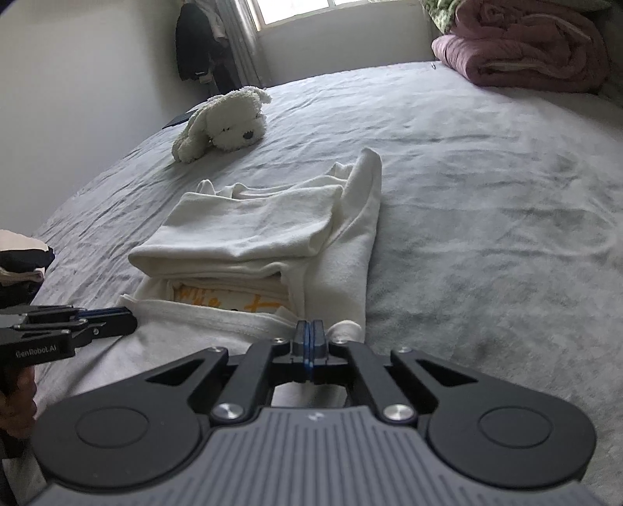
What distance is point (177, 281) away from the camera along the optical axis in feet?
0.753

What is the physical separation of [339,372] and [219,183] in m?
0.379

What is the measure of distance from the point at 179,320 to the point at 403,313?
149mm

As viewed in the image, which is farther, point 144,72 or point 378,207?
point 144,72

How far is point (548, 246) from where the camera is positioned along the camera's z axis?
0.541 ft

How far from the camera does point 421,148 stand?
0.333 meters

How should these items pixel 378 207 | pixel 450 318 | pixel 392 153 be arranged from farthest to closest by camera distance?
1. pixel 392 153
2. pixel 378 207
3. pixel 450 318

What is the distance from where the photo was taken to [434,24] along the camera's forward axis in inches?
56.49

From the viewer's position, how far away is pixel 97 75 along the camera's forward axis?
1298 millimetres

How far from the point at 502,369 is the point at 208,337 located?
0.542 ft

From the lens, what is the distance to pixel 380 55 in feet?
6.086

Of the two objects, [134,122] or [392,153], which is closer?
[392,153]

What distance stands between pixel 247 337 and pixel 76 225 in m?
0.693

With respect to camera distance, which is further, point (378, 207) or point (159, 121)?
point (159, 121)

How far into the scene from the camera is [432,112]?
43.5cm

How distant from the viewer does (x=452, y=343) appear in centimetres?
14.0

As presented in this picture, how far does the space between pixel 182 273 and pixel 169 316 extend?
0.042m

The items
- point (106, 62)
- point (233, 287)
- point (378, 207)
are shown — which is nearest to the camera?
point (233, 287)

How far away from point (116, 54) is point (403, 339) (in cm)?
251.3

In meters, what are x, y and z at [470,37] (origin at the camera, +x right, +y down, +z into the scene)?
(0.442, -0.621, 0.544)

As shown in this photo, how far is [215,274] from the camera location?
0.203 m

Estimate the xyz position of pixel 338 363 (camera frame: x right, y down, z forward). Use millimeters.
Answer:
(9, 37, 96)

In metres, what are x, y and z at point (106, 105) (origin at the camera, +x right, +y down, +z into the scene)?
(-1.470, -1.084, 1.444)
